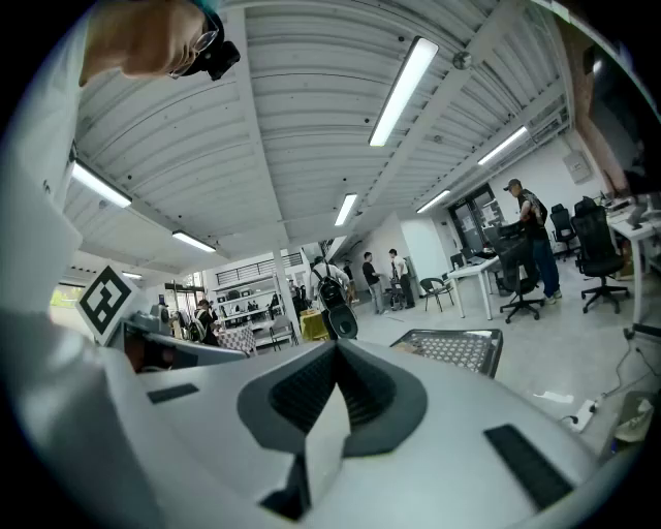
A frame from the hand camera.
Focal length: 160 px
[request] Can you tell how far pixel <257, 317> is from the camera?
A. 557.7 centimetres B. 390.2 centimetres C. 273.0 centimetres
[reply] B.
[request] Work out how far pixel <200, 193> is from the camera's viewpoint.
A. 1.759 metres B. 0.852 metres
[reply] A.
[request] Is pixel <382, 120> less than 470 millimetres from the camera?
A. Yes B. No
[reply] B.
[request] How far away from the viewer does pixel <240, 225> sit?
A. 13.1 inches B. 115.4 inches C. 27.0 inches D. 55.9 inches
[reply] B.
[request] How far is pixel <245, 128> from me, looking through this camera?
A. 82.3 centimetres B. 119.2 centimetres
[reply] B.
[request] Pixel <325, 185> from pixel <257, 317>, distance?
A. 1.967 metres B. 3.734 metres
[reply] B.
